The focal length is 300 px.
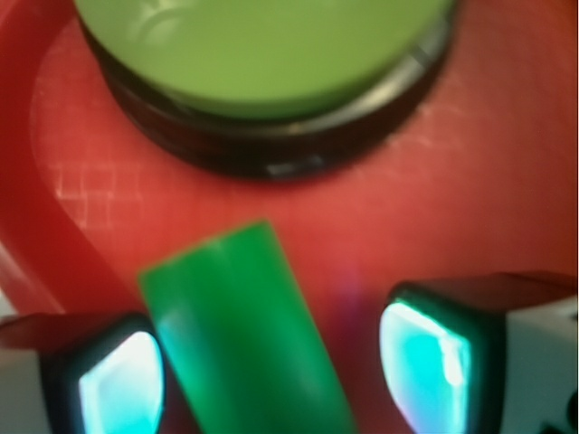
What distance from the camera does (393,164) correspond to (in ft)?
0.255

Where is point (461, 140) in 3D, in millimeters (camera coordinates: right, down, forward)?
(50, -22, 77)

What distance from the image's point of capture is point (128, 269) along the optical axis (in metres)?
0.080

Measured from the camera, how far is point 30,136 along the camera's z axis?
0.082 m

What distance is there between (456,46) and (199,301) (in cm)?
9.3

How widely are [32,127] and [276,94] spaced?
0.260 ft

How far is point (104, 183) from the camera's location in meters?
0.081

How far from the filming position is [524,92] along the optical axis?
0.252 ft

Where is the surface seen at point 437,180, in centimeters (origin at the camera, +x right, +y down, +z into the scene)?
(4.3, -1.1, 7.7)

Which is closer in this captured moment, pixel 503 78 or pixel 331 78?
pixel 331 78

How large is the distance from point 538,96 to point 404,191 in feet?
0.162

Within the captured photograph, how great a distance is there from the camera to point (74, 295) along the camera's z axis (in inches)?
2.78

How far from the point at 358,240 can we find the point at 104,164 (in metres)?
0.072

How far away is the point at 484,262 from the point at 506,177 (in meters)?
0.024

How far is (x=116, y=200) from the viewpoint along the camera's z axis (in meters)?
0.081

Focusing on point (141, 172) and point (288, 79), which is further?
point (141, 172)

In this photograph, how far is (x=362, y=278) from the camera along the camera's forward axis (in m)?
0.077

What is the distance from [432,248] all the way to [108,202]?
8.8 cm

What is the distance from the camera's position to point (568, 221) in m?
0.075

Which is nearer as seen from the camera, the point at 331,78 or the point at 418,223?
the point at 331,78

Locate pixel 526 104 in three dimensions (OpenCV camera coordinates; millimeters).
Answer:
(71, -33, 77)
